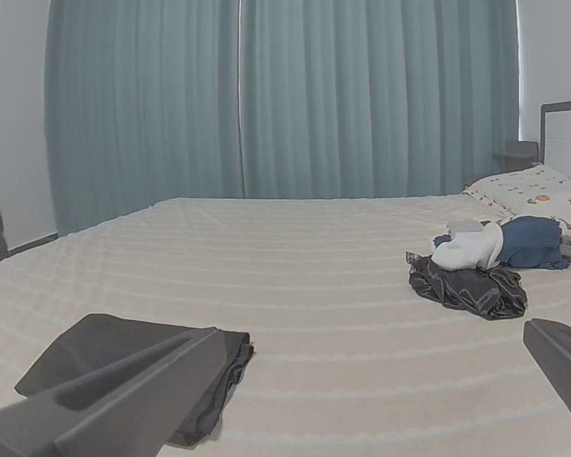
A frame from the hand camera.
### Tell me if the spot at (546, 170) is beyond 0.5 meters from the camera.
Yes.

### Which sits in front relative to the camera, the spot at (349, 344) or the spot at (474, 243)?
Should be the spot at (349, 344).

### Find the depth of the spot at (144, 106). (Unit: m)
Approximately 2.036 meters.

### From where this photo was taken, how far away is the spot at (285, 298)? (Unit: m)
About 0.696 meters from the camera.

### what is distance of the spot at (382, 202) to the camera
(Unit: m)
It's about 1.490 meters away.

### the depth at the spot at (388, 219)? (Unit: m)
Its depth is about 1.206 meters.

